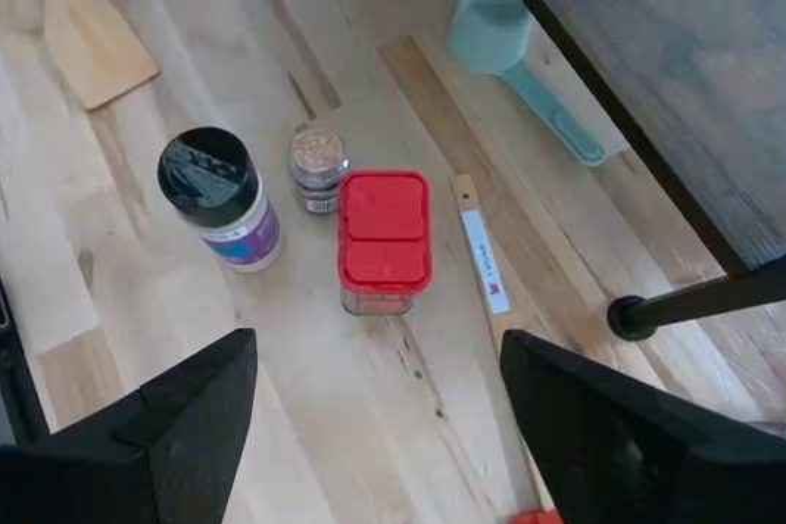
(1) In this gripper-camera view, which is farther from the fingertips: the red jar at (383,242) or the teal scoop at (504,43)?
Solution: teal scoop
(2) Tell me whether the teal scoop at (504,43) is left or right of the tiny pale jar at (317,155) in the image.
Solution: right
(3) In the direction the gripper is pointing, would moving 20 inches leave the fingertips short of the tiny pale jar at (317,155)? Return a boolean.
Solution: false
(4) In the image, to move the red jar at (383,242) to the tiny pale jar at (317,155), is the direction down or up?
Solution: up
